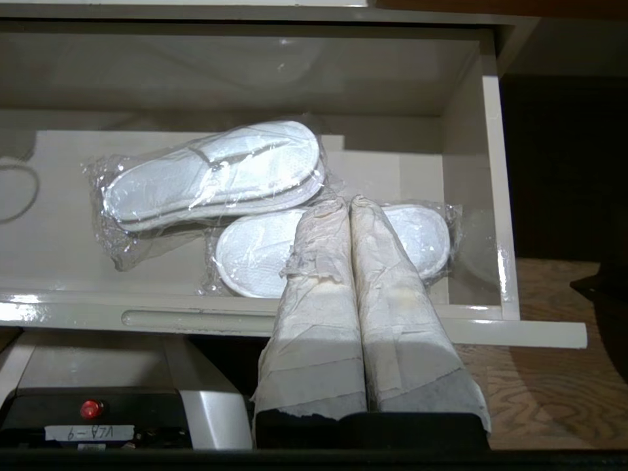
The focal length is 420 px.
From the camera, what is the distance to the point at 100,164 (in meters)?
0.54

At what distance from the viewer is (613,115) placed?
94.7 cm

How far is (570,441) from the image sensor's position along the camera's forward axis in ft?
2.57

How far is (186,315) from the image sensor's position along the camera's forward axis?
31.7 centimetres

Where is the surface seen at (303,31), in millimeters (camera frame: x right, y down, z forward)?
(-11, -196, 400)

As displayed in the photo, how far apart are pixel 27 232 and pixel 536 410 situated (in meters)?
0.91

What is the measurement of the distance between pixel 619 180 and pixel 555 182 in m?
0.14

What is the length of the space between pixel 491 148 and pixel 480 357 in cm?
57.8

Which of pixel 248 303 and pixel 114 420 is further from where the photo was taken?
pixel 114 420

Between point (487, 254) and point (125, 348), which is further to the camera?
point (125, 348)

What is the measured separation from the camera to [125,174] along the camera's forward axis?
19.75 inches

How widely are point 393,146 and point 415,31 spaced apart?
0.534ft

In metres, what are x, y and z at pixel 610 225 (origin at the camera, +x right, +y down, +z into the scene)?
(0.636, -0.021, 0.882)

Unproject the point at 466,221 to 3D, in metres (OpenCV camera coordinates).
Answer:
(0.156, -0.014, 0.428)

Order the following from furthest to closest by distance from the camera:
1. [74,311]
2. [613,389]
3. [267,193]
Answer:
[613,389] → [267,193] → [74,311]

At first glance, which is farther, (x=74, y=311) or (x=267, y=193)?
(x=267, y=193)

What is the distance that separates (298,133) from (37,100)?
1.149 ft

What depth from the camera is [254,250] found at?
0.47m

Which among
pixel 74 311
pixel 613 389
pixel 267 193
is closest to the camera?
pixel 74 311

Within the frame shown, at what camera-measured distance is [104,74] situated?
47.6 cm

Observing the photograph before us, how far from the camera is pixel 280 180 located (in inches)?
19.01

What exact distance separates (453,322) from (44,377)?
1.939 feet

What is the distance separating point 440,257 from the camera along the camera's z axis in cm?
45.7
